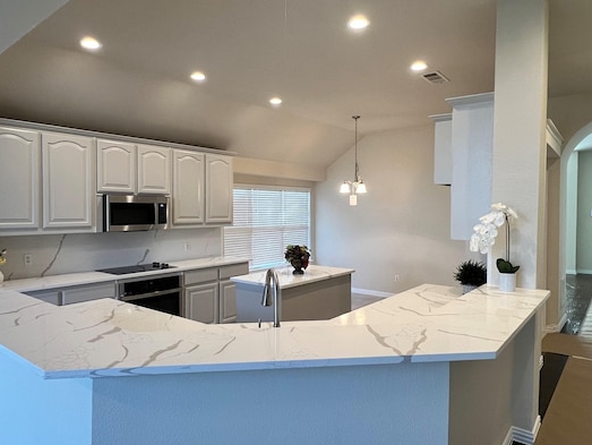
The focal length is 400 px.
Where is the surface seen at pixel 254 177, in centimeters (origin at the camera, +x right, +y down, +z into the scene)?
(-70, -76, 666)

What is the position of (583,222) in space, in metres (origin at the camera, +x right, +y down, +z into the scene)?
(6.65, 0.00, 9.09)

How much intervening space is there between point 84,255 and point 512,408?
13.6ft

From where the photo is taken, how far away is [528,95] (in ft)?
7.76

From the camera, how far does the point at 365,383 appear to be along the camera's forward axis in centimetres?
136

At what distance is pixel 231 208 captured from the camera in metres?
5.55

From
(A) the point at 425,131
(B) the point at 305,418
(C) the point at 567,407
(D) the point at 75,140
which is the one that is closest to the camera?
(B) the point at 305,418

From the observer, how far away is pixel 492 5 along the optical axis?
2.47 m

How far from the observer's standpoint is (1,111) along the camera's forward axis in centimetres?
372

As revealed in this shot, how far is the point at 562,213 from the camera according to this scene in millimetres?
4623

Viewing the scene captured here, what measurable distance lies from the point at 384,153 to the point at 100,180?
461cm

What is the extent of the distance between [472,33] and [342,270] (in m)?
2.83

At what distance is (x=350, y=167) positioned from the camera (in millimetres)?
7356

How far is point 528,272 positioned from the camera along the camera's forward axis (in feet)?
7.92

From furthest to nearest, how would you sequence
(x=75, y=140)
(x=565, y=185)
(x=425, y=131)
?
(x=425, y=131) → (x=565, y=185) → (x=75, y=140)

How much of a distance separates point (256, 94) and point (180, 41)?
156 centimetres

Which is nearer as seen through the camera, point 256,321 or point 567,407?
point 567,407

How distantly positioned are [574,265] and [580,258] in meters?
0.20

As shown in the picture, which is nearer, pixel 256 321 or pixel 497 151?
pixel 497 151

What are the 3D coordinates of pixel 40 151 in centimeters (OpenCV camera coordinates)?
(-230, -64, 359)

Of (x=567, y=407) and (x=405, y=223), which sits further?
(x=405, y=223)

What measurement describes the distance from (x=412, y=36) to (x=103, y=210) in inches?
130

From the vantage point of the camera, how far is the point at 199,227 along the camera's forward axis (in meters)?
5.16
